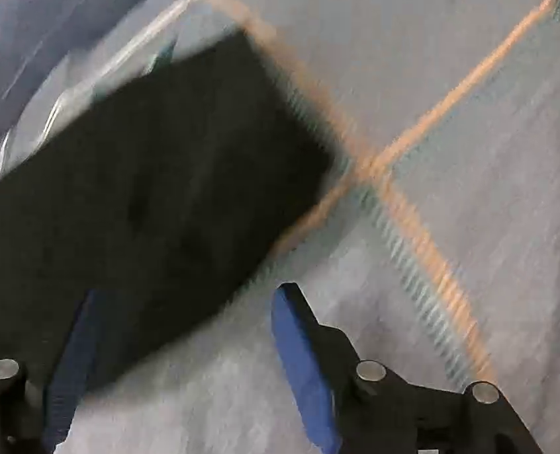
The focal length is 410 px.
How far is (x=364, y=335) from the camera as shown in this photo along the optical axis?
0.14m

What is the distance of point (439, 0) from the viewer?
0.543ft

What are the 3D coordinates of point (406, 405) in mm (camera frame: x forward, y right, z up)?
(75, 27, -36)

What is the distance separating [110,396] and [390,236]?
0.14m

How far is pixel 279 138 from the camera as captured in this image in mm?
163

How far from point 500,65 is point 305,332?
0.446 ft

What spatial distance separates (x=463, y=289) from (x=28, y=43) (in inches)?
15.13

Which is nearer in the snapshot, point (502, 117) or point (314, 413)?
point (314, 413)

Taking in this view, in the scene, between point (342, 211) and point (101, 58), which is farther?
point (101, 58)

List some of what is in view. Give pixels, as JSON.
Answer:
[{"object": "pants", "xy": [138, 205]}]

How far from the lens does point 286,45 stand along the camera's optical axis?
0.19m

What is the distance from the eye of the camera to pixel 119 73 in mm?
247

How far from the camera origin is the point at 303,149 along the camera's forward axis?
0.16 m

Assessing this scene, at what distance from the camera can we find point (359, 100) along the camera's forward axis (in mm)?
166

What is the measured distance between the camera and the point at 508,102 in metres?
0.14

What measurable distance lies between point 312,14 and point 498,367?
0.18 metres

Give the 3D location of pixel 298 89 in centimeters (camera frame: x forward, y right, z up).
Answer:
(18.1, 1.0, 6.3)

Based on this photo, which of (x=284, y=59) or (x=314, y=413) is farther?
(x=284, y=59)
